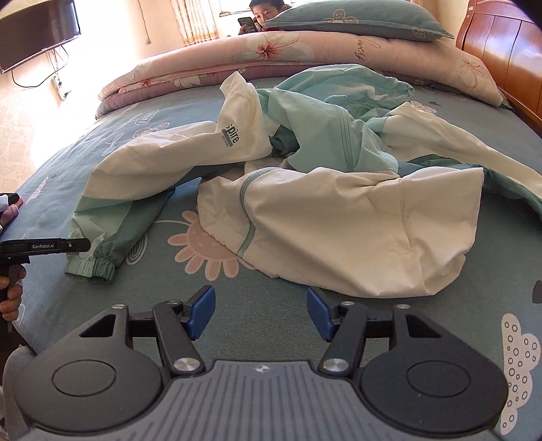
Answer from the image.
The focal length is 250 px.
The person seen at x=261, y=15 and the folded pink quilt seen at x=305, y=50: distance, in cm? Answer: 61.5
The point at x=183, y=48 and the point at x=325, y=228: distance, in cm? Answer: 112.3
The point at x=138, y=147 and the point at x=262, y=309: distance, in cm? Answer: 26.0
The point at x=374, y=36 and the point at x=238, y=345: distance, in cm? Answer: 102.8
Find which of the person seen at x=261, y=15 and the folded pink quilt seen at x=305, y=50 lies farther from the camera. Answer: person
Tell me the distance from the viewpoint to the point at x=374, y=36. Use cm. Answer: 64.9
